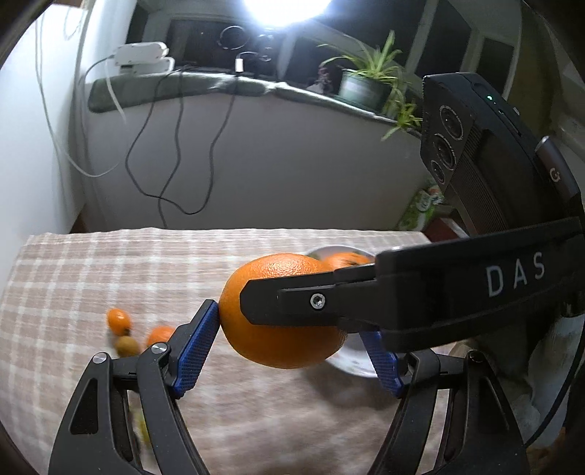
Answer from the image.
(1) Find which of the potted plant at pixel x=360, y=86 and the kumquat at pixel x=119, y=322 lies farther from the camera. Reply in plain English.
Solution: Seen from the camera, of the potted plant at pixel x=360, y=86 and the kumquat at pixel x=119, y=322 the further one is the potted plant.
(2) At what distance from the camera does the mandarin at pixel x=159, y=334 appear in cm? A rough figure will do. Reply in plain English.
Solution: The distance from the camera to the mandarin at pixel x=159, y=334 is 15 cm.
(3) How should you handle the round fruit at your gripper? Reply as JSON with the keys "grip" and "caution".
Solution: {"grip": "gentle and even from both sides", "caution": "avoid squeezing hard enough to bruise or split the skin"}
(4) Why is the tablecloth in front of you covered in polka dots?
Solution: The tablecloth has a checked pattern, not polka dots.
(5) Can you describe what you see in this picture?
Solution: A black gripper is at a round orange fruit above a table with a checked cloth, with more small fruit scattered around, a plate of fruit behind, and a plant and cables near a window.
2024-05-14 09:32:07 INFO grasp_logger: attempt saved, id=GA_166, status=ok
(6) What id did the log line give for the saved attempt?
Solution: GA_166
